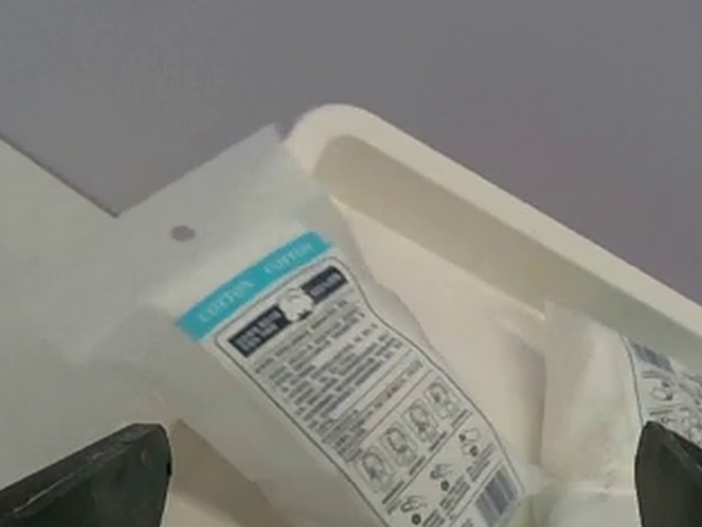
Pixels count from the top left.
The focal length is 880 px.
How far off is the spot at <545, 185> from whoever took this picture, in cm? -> Around 45.0 cm.
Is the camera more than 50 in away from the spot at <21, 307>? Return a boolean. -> False
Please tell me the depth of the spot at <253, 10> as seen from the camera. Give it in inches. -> It's 18.8 in away.
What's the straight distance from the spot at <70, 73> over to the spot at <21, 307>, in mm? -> Approximately 150 mm.
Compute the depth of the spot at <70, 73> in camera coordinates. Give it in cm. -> It's roughly 58.0 cm from the lens.
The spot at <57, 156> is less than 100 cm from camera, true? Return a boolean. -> True
